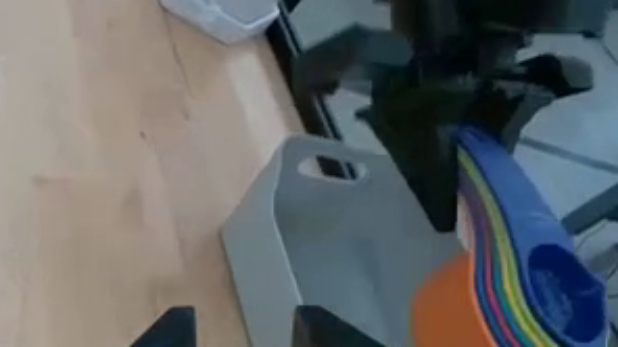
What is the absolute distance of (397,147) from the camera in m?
0.39

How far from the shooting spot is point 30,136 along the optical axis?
385 mm

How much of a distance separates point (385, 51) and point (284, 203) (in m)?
0.15

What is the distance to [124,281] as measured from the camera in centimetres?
36.6

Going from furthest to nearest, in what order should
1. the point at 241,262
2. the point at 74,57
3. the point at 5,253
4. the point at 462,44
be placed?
1. the point at 74,57
2. the point at 241,262
3. the point at 462,44
4. the point at 5,253

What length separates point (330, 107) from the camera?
0.59m

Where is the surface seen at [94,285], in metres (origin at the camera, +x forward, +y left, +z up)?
(0.352, 0.116, -0.061)

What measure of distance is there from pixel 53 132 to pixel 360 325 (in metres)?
0.24

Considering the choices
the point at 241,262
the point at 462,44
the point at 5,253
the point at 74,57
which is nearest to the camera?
the point at 5,253

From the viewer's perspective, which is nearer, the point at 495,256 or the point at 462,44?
the point at 495,256

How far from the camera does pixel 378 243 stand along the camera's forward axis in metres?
0.50

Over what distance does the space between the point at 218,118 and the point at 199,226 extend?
0.11 metres

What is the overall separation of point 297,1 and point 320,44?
0.32 m

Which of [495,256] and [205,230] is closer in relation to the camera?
[495,256]

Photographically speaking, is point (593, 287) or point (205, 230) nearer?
point (593, 287)

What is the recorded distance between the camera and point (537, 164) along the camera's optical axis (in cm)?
324.8

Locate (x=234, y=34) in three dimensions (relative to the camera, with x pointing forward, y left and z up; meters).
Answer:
(0.577, 0.064, 0.116)

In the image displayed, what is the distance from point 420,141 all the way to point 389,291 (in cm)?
15.0

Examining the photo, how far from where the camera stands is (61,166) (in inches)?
15.24

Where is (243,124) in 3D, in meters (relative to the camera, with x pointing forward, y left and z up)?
(0.527, 0.053, 0.038)

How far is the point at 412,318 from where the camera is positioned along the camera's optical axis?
36.9 centimetres

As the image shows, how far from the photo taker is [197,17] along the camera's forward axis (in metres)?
0.56

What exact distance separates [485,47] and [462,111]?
4.2 centimetres
